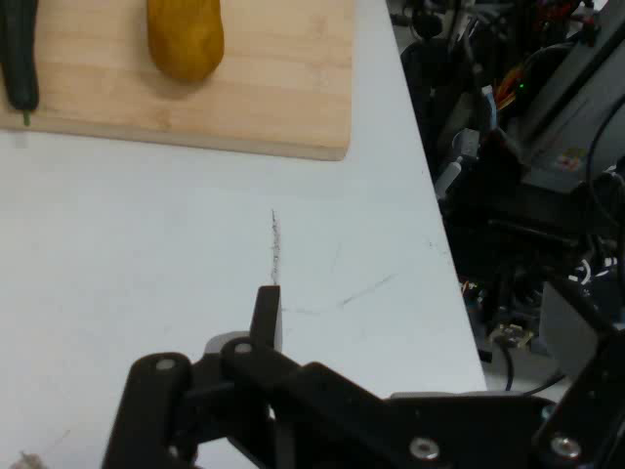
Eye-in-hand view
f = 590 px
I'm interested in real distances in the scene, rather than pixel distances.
(1) How far do you reckon the spot at pixel 66,230 is from the spot at pixel 353,34?
Solution: 25.3 centimetres
(2) Which is closer: the spot at pixel 560,438, the spot at pixel 462,381?
Solution: The spot at pixel 560,438
(3) closer to camera: the spot at pixel 397,360 or the spot at pixel 353,34?
Solution: The spot at pixel 397,360
(4) 60 centimetres: is the spot at pixel 287,172 farther than that from the camera? Answer yes or no.
Solution: No
(5) From this vantage point, how far off is the spot at pixel 74,24?
Solution: 42.3 centimetres
(6) Please report the distance between the lens and the spot at pixel 66,230.
Solution: 37.7 centimetres
(7) How far from the spot at pixel 397,360 is the spot at pixel 287,172?
Solution: 15.0 centimetres
